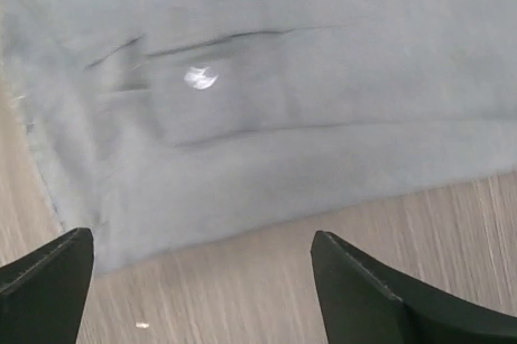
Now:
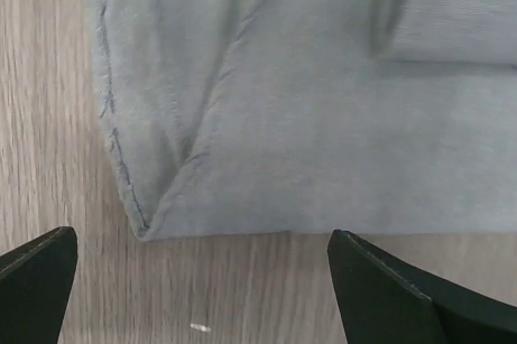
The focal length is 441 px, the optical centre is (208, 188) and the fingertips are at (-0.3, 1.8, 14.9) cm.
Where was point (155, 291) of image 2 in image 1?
[109, 309]
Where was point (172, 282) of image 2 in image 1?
[117, 300]
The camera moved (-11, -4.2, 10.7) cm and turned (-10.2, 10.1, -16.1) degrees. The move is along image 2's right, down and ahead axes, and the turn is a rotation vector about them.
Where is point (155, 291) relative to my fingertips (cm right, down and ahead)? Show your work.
In image 1: (109, 309)
Lens distortion: small
Without the rotation = (109, 309) rotated by (10.2, -10.1, 16.1) degrees = (7, 189)
Parallax in x = 7 - 155 = -148 px
Pixels from centre = 7 - 208 = -201 px
Depth = (focal length × move right - pixels from centre × move ahead) / parallax = (441 × (-11) - (-201) × 10.7) / (-148) = (-4851 - (-2150.7)) / (-148) = -2700.3 / (-148) = 18.2 cm
Right of the camera = (x - centre x) × depth / focal length = (155 - 208) × 18.2 / 441 = -2.2 cm
Down from the camera = (y - centre y) × depth / focal length = (291 - 188) × 18.2 / 441 = 4.3 cm
From the fingertips = (right, down, depth) - fingertips = (-2.2, 4.3, 18.2) - (-0.3, 1.8, 14.9) = (-1.9, 2.5, 3.3) cm
Would closing now pinch that exact spot? no
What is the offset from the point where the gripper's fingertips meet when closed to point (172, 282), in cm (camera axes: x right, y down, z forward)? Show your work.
In image 1: (117, 300)
Lens distortion: small
Without the rotation = (117, 300) rotated by (10.2, -10.1, 16.1) degrees = (18, 183)
Parallax in x = 18 - 172 = -154 px
Pixels from centre = 18 - 208 = -190 px
Depth = (focal length × move right - pixels from centre × move ahead) / parallax = (441 × (-11) - (-190) × 10.7) / (-154) = (-4851 - (-2033)) / (-154) = -2818 / (-154) = 18.3 cm
Right of the camera = (x - centre x) × depth / focal length = (172 - 208) × 18.3 / 441 = -1.5 cm
Down from the camera = (y - centre y) × depth / focal length = (282 - 188) × 18.3 / 441 = 3.9 cm
From the fingertips = (right, down, depth) - fingertips = (-1.5, 3.9, 18.3) - (-0.3, 1.8, 14.9) = (-1.2, 2.1, 3.4) cm
Would closing now pinch that exact spot? no
